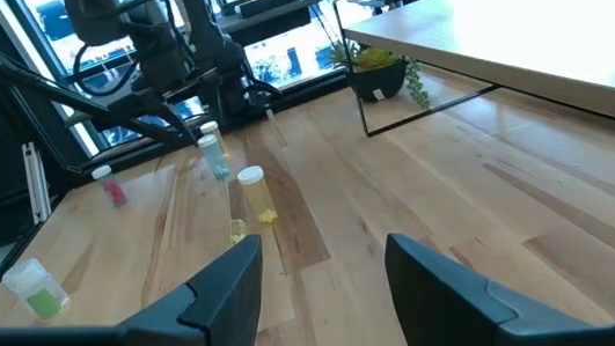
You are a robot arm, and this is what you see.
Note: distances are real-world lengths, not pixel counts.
The vector from pixel column 278, row 214 to pixel column 357, row 284 has a length of 5.8 inches.
The photo places pixel column 278, row 214 at a depth of 16.5 inches.
Pixel column 387, row 39 appears at a camera distance of 13.6 inches.
Seen from the camera, pixel column 256, row 295 lies at a depth of 3.6 inches.
The direct distance between pixel column 387, row 39 and pixel column 256, row 295 works out to 12.1 inches.
Measured in 3D, the distance from pixel column 335, row 237 to pixel column 148, row 322 is 12.1 inches.
The nearer to the camera, of pixel column 148, row 322 and pixel column 357, row 284, is pixel column 148, row 322.
Along the camera's viewing axis, pixel column 335, row 237 is 14.0 inches out.
